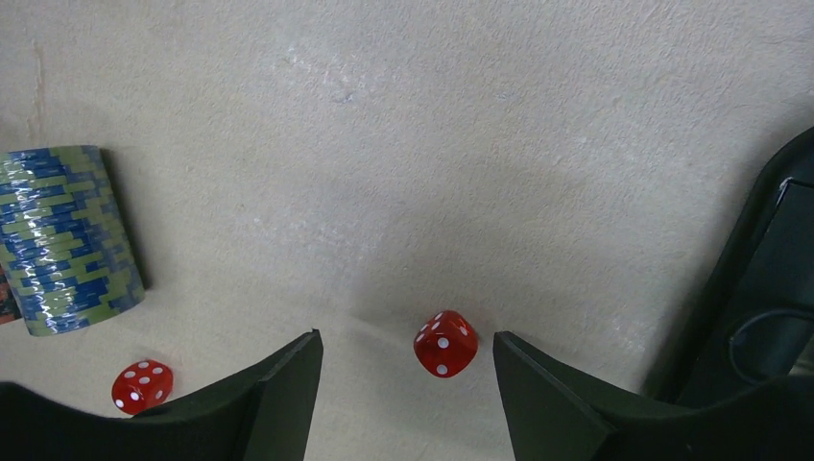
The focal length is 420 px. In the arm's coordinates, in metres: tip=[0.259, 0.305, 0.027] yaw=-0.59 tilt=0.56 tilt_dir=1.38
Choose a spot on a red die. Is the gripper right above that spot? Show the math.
Red die: pixel (446, 342)
Going straight down, the gripper lands at: (416, 322)
Offset right in the image ≈ 0.014 m
Offset up in the image ≈ -0.001 m
Image right, in the arm's axes = (cos(yaw), sin(yaw)) = (cos(-0.59), sin(-0.59)) = (0.831, -0.556)
Image up, in the arm's axes = (-sin(yaw), cos(yaw)) = (0.556, 0.831)
Move = offset right * image right + offset up * image up = 0.014 * (0.831, -0.556) + (-0.001) * (0.556, 0.831) = (0.011, -0.009) m
New position = tip + move = (0.259, 0.305) + (0.011, -0.009) = (0.270, 0.296) m
Distance to move = sqrt(0.011^2 + (-0.009)^2) = 0.014 m
Lined up (within 0.02 m)? 0.014 < 0.02, so yes
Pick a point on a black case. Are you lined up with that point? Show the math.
Black case: pixel (769, 289)
Going straight down, the gripper lands at: (416, 322)
Offset right in the image ≈ 0.106 m
Offset up in the image ≈ 0.027 m
Image right, in the arm's axes = (cos(yaw), sin(yaw)) = (cos(-0.59), sin(-0.59)) = (0.831, -0.556)
Image up, in the arm's axes = (-sin(yaw), cos(yaw)) = (0.556, 0.831)
Move = offset right * image right + offset up * image up = 0.106 * (0.831, -0.556) + 0.027 * (0.556, 0.831) = (0.103, -0.036) m
New position = tip + move = (0.259, 0.305) + (0.103, -0.036) = (0.362, 0.269) m
Distance to move = sqrt(0.103^2 + (-0.036)^2) = 0.109 m
Lined up (within 0.02 m)? 0.109 >= 0.02, so no
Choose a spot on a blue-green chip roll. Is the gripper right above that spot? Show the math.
Blue-green chip roll: pixel (67, 235)
Going straight down, the gripper lands at: (416, 322)
Offset right in the image ≈ -0.124 m
Offset up in the image ≈ 0.034 m
Image right, in the arm's axes = (cos(yaw), sin(yaw)) = (cos(-0.59), sin(-0.59)) = (0.831, -0.556)
Image up, in the arm's axes = (-sin(yaw), cos(yaw)) = (0.556, 0.831)
Move = offset right * image right + offset up * image up = -0.124 * (0.831, -0.556) + 0.034 * (0.556, 0.831) = (-0.084, 0.097) m
New position = tip + move = (0.259, 0.305) + (-0.084, 0.097) = (0.175, 0.402) m
Distance to move = sqrt((-0.084)^2 + 0.097^2) = 0.128 m
Lined up (within 0.02 m)? 0.128 >= 0.02, so no
